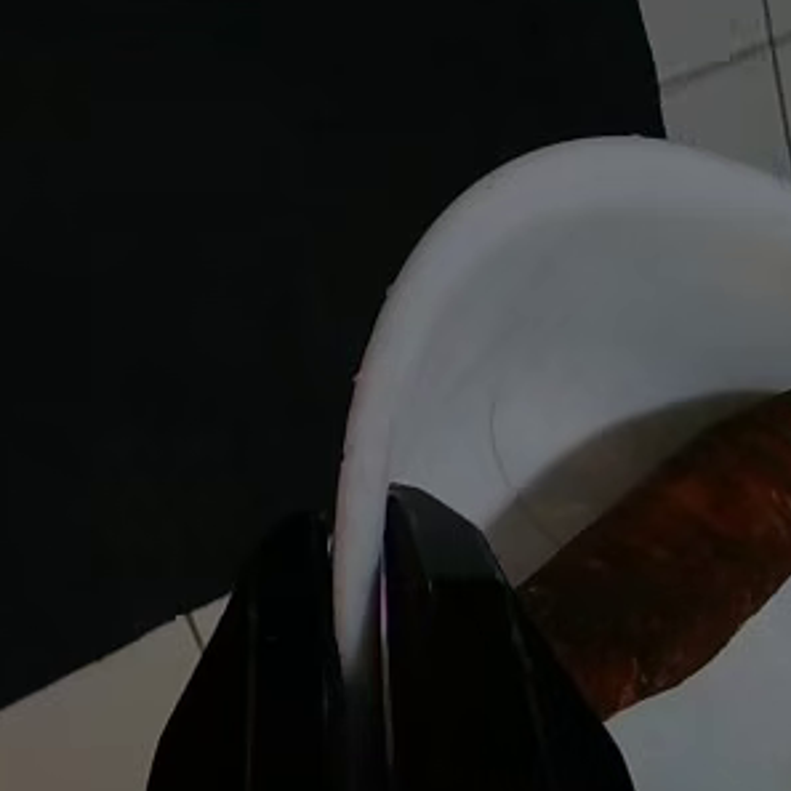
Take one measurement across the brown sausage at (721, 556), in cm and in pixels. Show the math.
Physical size ≈ 2.1 cm
Endpoints: (653, 475), (761, 604)
Size in the image = √((761 - 653)² + (604 - 475)²) = 168 px
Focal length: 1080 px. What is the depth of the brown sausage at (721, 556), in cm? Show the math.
Distance = focal length · physical size / size in the image = 1080 · 2.1 / 168 = 13.5 cm
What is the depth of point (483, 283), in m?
0.130
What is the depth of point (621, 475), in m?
0.161
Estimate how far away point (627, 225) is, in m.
0.142
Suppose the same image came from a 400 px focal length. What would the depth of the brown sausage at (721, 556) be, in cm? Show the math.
Distance = focal length · physical size / size in the image = 400 · 2.1 / 168 = 5.0 cm
